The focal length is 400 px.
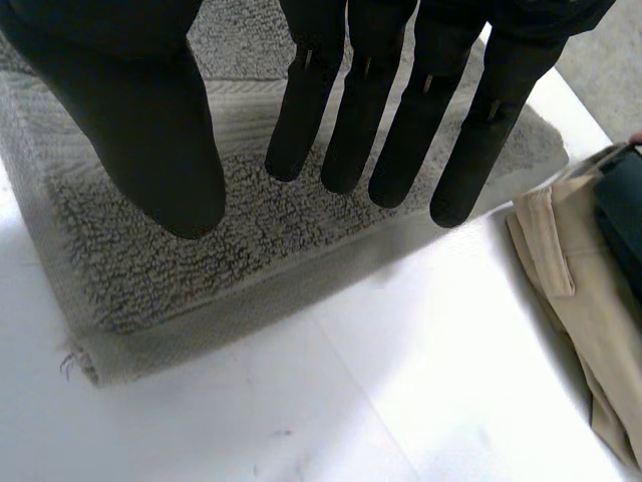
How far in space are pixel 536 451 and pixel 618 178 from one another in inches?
5.01

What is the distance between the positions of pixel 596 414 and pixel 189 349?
0.215 metres

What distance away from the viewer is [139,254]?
0.413 ft

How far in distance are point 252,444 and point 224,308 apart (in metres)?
0.043

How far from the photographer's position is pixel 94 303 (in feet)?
0.371

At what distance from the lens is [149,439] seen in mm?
107

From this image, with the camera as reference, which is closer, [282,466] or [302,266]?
[282,466]

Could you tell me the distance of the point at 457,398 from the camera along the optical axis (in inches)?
6.68

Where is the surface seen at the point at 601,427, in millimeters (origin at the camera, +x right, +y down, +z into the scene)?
(149, 99, 205)

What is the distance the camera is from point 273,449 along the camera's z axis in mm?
122

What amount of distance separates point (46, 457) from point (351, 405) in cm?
9.2

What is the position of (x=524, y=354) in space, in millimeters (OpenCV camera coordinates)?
(108, 61, 205)

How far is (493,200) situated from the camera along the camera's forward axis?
0.254 metres

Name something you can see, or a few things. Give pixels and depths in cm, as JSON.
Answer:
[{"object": "beige garment", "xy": [567, 270], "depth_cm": 19.8}]

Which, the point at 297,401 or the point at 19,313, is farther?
the point at 297,401

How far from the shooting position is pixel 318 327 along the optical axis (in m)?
0.149

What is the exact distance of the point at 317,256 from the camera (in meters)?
0.162

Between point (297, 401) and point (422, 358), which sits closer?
point (297, 401)
